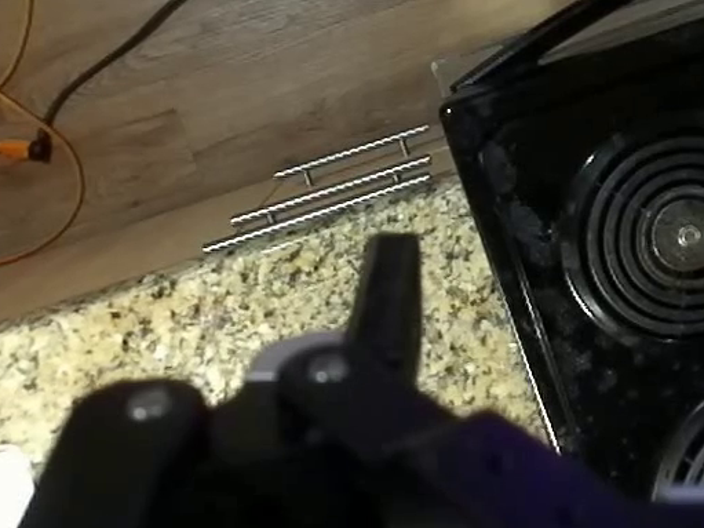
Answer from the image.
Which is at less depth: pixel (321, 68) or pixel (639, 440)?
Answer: pixel (639, 440)
